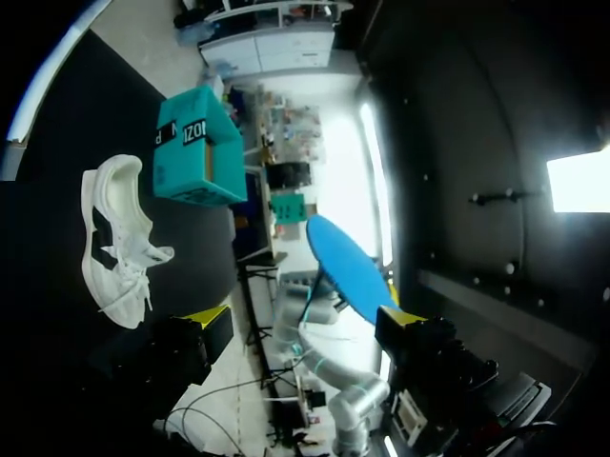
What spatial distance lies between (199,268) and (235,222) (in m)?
2.171

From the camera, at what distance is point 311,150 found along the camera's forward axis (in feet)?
10.357

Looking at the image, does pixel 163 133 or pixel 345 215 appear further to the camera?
pixel 345 215

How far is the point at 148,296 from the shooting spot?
0.772 feet

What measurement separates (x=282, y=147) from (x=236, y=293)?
95.73 inches

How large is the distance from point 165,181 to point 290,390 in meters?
4.515

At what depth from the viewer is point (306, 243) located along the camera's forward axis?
3143mm

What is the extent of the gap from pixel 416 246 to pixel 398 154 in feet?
5.209

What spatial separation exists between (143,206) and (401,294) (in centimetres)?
368.4

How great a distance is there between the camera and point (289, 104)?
308.6 centimetres

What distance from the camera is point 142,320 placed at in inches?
9.72

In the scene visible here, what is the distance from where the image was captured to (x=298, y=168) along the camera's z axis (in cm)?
274.1

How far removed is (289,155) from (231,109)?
1.239 m

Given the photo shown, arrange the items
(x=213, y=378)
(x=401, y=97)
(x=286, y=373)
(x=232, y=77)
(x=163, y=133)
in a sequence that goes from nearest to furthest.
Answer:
(x=163, y=133)
(x=213, y=378)
(x=232, y=77)
(x=401, y=97)
(x=286, y=373)

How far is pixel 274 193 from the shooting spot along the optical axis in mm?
2886

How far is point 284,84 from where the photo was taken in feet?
9.032

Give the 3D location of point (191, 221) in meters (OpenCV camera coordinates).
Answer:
(-0.375, -0.039, 0.585)

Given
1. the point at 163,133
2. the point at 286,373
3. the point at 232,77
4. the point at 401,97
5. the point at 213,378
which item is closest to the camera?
the point at 163,133

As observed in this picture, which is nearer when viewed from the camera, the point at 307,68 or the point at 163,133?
the point at 163,133

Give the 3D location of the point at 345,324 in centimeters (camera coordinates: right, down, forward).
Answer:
(70.5, 159.8, 322.9)

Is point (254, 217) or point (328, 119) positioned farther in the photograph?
point (328, 119)

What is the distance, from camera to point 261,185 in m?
2.565

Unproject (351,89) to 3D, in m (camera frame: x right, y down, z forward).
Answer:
(0.882, -2.774, 3.070)
